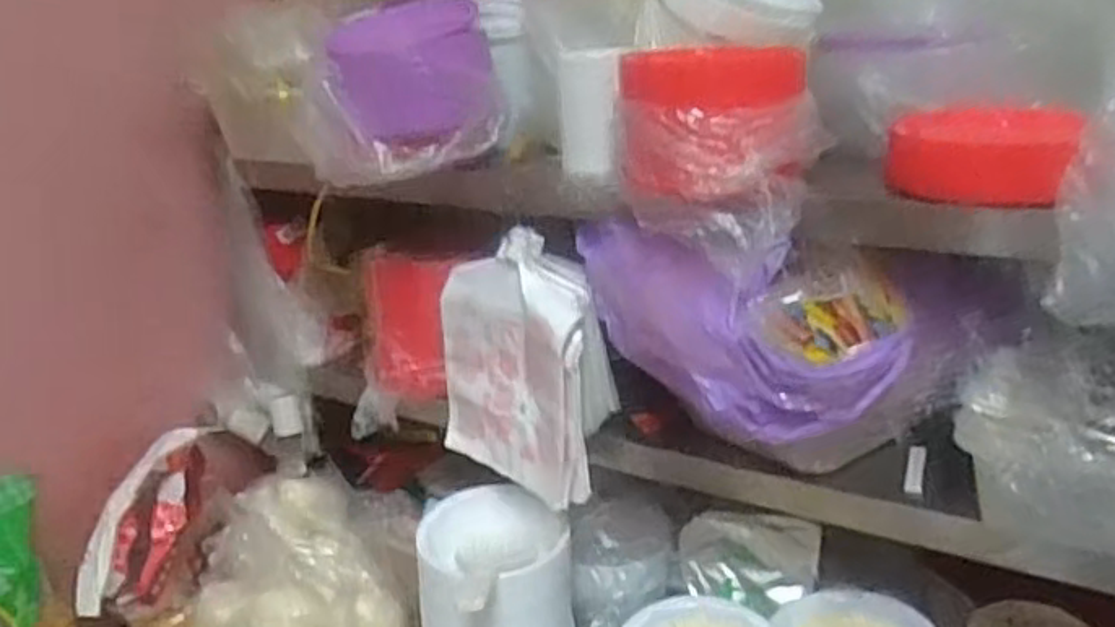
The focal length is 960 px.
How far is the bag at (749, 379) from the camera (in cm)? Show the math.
Opposite edges: (577, 237), (905, 369)
True size ≈ 33.2 cm
Size in the image = √((905 - 577)² + (369 - 237)²) = 354 px
Distance = focal length × true size / size in the image = 960 × 33.2 / 354 = 90.0 cm
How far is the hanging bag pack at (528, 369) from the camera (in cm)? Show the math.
Opposite edges: (528, 226), (537, 497)
True size ≈ 29.7 cm
Size in the image = √((537 - 528)² + (497 - 226)²) = 271 px
Distance = focal length × true size / size in the image = 960 × 29.7 / 271 = 105.2 cm
